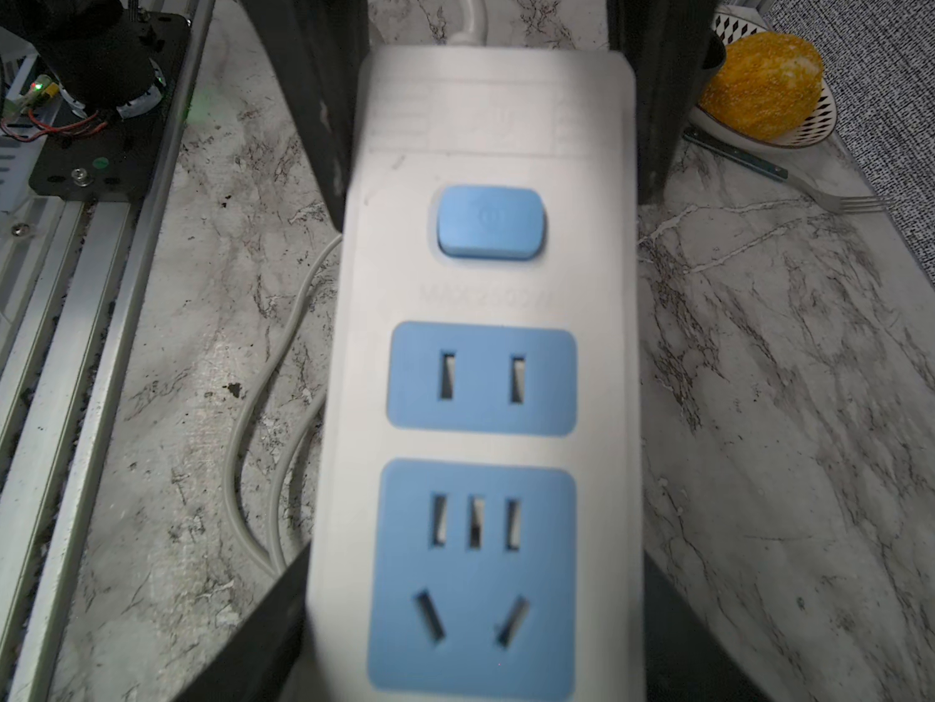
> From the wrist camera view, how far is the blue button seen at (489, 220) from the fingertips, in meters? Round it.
The fingertips are 0.07 m from the blue button seen at (489, 220).
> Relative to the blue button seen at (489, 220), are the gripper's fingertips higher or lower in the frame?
The gripper's fingertips are lower in the frame.
